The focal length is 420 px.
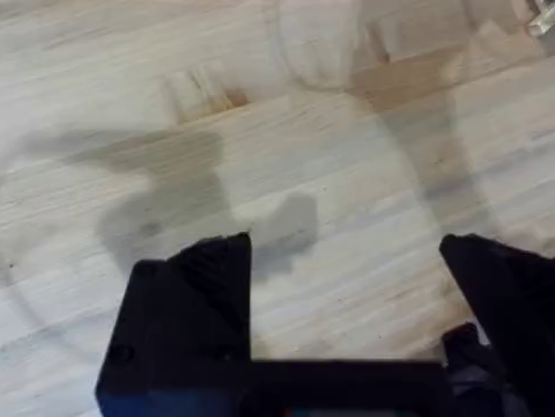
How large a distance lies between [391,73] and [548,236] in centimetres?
29.9

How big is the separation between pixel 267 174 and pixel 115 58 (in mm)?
177

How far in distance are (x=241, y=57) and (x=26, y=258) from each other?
0.270m

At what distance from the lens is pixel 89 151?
36.8 centimetres

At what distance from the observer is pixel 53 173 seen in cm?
36.0

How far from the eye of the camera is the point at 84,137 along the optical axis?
366mm

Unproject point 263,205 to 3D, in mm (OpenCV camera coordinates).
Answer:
(-15, -3, 426)

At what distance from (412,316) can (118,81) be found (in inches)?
15.81

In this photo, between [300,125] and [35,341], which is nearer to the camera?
[35,341]

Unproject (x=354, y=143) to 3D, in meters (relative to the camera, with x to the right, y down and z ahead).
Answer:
(0.081, -0.069, 0.454)

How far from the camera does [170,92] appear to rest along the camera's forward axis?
387mm

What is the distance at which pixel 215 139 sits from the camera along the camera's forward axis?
40.4cm

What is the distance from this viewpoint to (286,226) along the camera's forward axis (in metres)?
0.436

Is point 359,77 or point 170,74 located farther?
point 359,77

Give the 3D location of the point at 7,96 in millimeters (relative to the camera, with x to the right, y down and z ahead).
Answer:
(-229, -95, 344)

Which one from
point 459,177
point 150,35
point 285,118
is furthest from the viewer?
point 459,177

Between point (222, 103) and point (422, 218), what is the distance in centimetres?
25.9

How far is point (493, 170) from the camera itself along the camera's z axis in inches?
20.35

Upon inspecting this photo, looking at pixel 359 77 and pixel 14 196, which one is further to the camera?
pixel 359 77

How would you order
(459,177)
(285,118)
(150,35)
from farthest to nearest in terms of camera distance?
(459,177) > (285,118) > (150,35)

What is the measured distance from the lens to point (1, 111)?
13.50 inches

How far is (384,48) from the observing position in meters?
0.458

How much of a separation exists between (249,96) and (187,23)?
0.284 feet
